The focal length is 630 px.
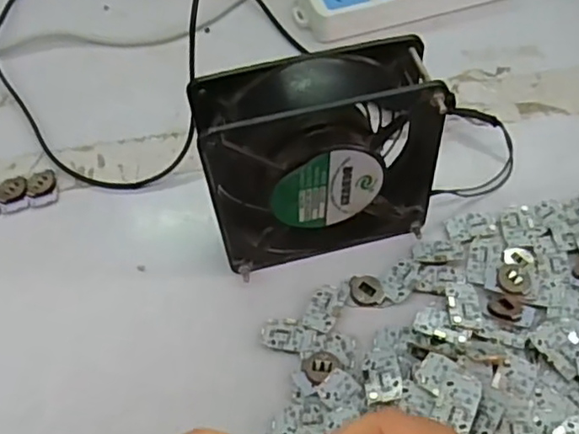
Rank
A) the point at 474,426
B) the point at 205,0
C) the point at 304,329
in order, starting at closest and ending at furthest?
the point at 474,426
the point at 304,329
the point at 205,0

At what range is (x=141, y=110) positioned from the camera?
46.2 centimetres

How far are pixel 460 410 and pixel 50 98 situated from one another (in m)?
0.362

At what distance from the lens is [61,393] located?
1.121 feet

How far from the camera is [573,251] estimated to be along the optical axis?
361 millimetres

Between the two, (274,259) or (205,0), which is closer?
(274,259)

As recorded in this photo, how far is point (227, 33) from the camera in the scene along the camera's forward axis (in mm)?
508

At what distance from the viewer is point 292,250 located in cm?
36.9

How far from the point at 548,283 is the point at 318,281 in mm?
129

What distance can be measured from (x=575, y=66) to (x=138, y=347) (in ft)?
1.180

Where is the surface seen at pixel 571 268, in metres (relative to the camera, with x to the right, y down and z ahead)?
(0.160, 0.029, 0.353)

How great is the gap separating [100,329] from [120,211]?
8.1 cm

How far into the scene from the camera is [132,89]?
0.477 m

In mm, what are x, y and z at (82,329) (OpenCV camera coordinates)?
(-117, 64, 363)

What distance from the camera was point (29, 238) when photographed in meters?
0.403

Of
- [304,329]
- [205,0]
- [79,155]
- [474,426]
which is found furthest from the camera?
[205,0]

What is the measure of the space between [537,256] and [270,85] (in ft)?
0.601

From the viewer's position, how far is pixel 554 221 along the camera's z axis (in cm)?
37.3

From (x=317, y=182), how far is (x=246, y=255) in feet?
0.221

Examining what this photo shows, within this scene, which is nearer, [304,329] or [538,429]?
[538,429]

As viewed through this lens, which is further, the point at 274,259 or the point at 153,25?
the point at 153,25

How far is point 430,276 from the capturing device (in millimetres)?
359

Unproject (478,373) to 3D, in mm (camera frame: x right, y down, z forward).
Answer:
(91, 75, 301)
